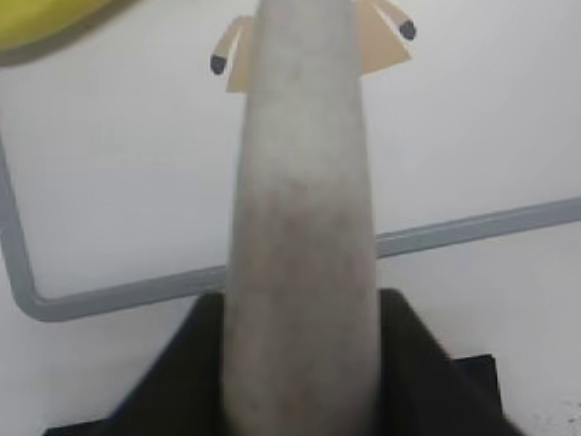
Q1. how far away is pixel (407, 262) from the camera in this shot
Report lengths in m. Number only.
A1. 0.28

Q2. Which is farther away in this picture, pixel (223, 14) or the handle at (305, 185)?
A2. pixel (223, 14)

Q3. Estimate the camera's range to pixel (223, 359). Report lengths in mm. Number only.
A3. 97

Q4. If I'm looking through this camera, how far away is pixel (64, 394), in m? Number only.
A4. 0.29

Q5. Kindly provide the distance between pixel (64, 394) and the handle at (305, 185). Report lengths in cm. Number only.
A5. 22

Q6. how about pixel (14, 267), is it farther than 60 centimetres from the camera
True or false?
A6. false

